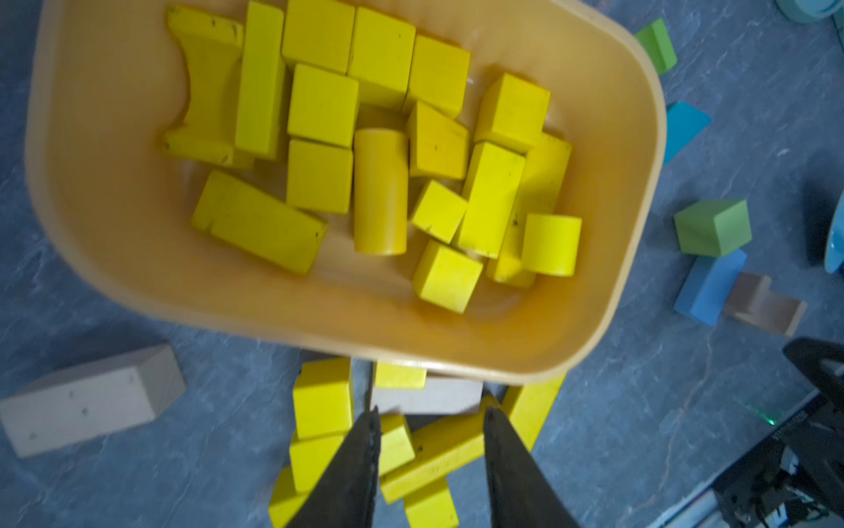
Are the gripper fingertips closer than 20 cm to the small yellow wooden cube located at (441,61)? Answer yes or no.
Yes
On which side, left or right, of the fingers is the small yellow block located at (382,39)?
left
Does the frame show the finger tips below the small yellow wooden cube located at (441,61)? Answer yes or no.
Yes
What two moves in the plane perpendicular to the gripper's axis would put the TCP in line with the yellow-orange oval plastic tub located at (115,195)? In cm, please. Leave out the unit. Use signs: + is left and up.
[+12.6, +5.6]
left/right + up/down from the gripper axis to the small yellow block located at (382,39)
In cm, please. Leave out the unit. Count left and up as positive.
[+2.1, +11.2]
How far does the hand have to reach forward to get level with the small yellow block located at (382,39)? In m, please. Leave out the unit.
0.109
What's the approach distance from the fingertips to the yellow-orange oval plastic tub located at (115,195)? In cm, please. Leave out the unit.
5.6
